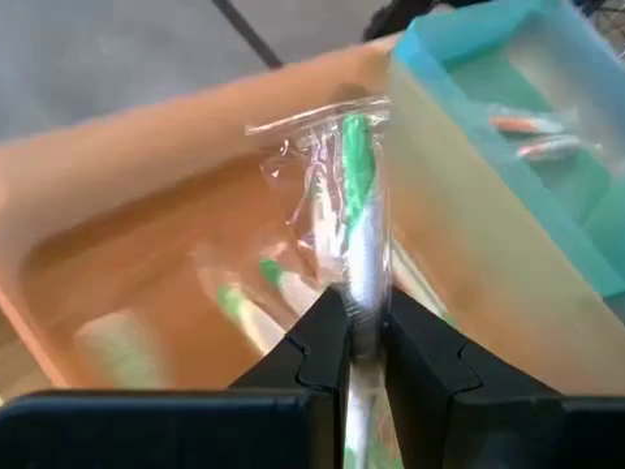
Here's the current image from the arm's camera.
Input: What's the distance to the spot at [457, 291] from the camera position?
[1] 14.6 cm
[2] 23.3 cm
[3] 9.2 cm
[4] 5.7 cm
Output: [2] 23.3 cm
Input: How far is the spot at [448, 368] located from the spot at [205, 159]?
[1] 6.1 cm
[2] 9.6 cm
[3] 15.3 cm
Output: [3] 15.3 cm
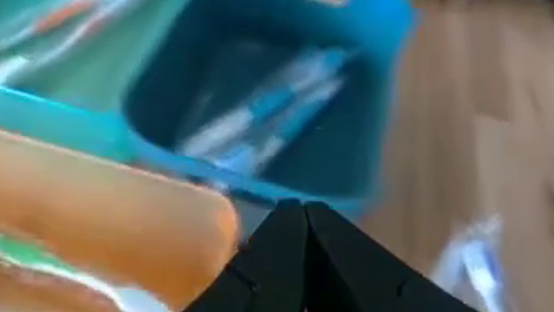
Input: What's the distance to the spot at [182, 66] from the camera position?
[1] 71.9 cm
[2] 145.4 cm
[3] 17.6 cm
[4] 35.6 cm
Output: [4] 35.6 cm
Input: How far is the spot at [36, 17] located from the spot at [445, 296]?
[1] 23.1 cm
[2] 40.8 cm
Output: [2] 40.8 cm
